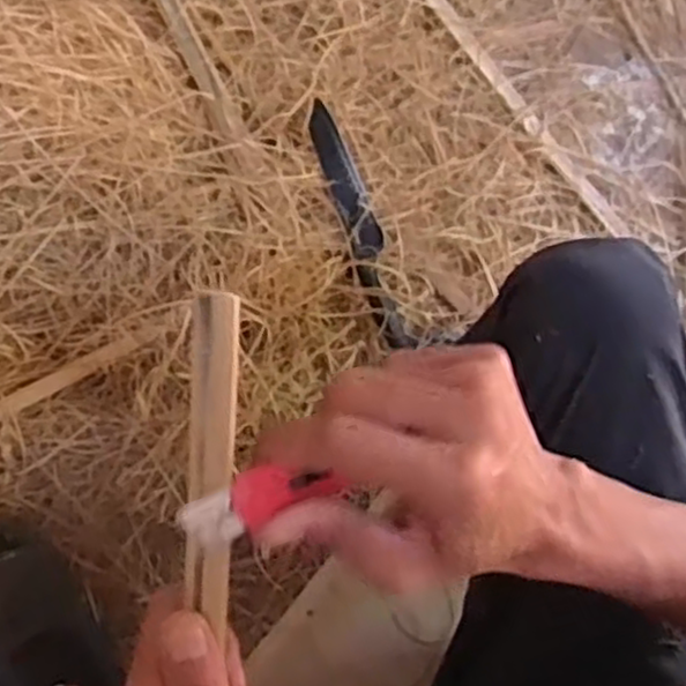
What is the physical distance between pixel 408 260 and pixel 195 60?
1.167 ft

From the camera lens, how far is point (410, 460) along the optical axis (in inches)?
12.01

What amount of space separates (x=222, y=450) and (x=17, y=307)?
0.647m

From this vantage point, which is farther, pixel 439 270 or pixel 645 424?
pixel 439 270

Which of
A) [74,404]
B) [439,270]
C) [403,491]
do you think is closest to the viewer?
[403,491]

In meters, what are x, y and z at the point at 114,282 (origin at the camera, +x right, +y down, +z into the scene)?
(-0.248, -0.067, 0.902)

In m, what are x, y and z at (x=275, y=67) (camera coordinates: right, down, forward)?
(-0.084, -0.340, 1.023)

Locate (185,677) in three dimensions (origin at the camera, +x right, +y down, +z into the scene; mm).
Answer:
(-58, 121, 309)

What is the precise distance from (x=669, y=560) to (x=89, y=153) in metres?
0.705

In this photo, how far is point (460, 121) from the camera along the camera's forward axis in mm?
1054

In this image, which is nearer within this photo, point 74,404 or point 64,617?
point 64,617

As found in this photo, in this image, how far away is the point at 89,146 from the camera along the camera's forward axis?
2.874ft

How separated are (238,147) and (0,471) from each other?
43.7cm

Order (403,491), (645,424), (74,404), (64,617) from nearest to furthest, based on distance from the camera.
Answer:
(403,491), (645,424), (64,617), (74,404)

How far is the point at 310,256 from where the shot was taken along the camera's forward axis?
920 mm

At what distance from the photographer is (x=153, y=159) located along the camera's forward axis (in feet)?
2.958

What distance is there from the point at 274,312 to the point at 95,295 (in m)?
0.194

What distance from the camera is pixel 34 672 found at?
0.691m

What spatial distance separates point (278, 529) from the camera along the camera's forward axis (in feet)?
1.023

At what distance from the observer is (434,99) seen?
1.065m

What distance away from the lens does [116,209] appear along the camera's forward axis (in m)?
0.898

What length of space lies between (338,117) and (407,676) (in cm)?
62.0
